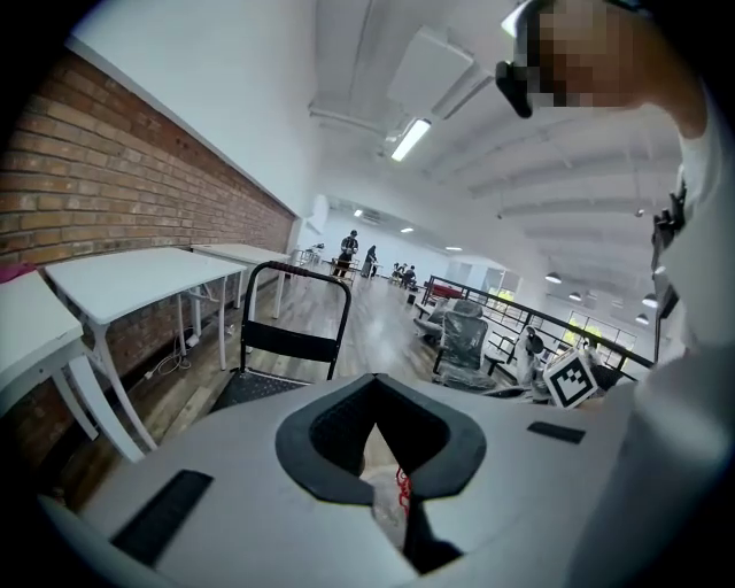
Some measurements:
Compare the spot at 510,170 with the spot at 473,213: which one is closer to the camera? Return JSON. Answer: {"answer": "spot at 510,170"}
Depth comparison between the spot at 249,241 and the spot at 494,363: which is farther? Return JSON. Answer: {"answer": "spot at 249,241"}
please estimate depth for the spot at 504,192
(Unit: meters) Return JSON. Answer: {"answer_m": 3.09}
